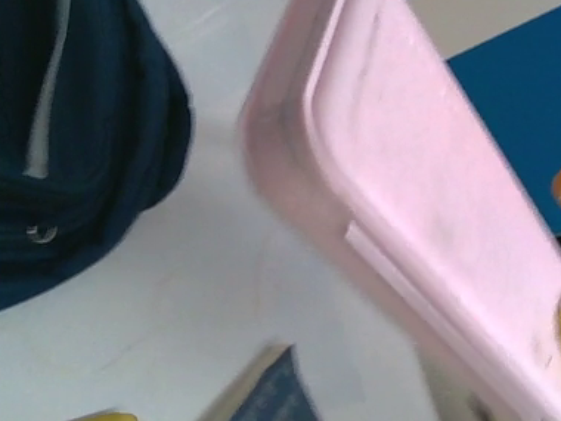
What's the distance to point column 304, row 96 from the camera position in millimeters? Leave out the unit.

132

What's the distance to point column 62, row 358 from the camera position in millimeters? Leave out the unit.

340

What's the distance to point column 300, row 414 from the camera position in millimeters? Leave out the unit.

486

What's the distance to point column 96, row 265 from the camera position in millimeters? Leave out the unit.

384

